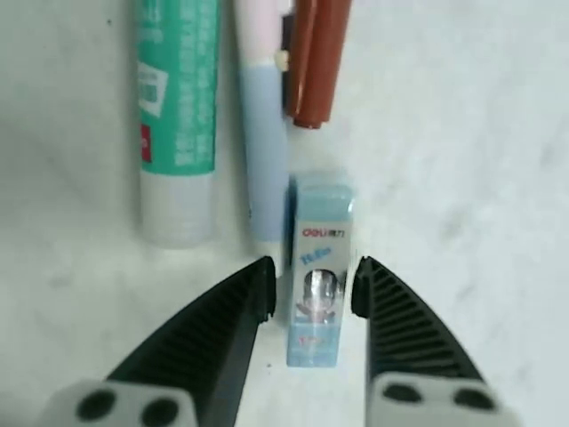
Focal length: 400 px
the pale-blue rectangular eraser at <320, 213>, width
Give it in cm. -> 2.0
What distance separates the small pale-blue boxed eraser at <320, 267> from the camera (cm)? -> 14.4
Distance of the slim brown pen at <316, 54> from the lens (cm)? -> 11.9
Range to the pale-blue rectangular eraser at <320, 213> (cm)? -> 13.7
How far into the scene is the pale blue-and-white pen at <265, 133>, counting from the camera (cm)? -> 13.1
